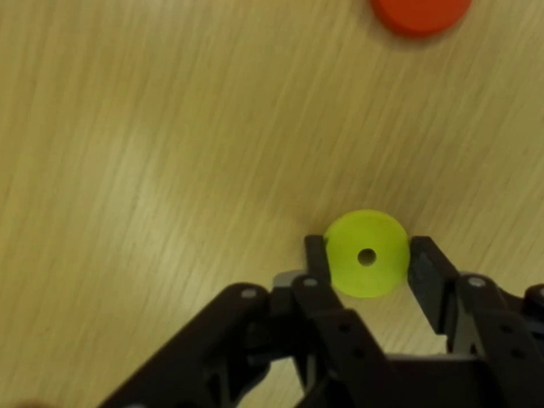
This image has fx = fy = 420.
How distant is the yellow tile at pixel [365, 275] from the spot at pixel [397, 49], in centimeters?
Close to 8.8 cm.
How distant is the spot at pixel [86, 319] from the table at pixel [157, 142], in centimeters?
Close to 8.9 cm.
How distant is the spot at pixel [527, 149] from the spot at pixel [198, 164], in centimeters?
Close to 13.2 cm.
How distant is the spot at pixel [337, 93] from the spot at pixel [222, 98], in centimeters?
Close to 4.5 cm.
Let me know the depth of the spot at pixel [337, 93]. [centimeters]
About 16.0 cm.
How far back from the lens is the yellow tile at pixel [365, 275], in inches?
The yellow tile at pixel [365, 275] sits about 6.5 in away.
